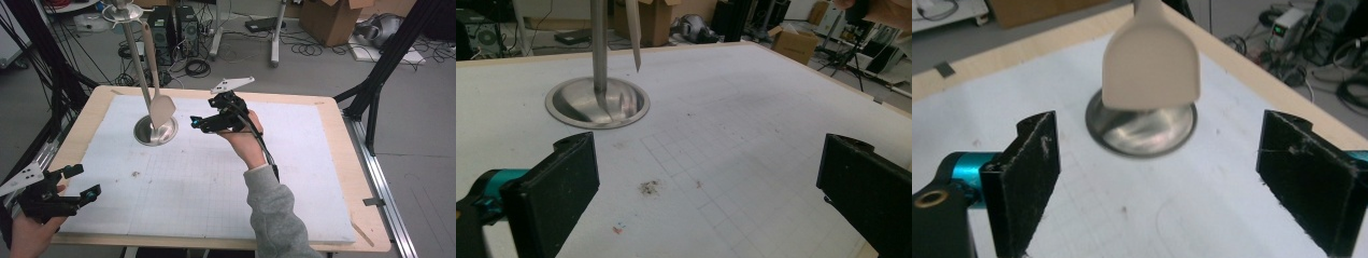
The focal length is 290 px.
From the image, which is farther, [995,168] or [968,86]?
[968,86]

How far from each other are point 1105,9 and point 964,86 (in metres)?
1.62

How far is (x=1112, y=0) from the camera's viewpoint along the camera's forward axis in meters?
1.97

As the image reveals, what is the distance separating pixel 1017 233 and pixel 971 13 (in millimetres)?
2008

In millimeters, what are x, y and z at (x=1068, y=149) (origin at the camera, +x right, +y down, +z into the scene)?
(-88, 25, 351)

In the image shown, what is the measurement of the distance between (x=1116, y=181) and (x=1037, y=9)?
1743 mm

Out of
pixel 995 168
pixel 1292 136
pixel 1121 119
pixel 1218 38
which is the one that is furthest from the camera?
pixel 1218 38

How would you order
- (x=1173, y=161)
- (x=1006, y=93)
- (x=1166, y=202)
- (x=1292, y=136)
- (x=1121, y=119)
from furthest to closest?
(x=1006, y=93) → (x=1121, y=119) → (x=1173, y=161) → (x=1166, y=202) → (x=1292, y=136)

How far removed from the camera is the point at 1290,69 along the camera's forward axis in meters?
1.41

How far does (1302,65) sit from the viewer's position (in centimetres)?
144.0

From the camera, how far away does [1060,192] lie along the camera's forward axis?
31.5cm

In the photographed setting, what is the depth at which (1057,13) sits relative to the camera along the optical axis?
6.007 ft

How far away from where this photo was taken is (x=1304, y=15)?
1.51 metres

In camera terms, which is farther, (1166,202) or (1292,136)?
(1166,202)

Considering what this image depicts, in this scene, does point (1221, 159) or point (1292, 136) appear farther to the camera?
point (1221, 159)

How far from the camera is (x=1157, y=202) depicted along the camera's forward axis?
0.31 m

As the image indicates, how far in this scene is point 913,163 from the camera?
0.34m

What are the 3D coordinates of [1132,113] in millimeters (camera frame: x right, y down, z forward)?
(-11, -20, 380)

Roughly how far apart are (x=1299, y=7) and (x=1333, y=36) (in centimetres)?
67.9

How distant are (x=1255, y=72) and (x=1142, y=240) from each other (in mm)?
327

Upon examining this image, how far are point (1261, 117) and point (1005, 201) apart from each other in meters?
0.37

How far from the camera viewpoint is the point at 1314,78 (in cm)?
144.0

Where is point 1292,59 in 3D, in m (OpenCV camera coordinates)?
(0.770, -0.353, 1.469)
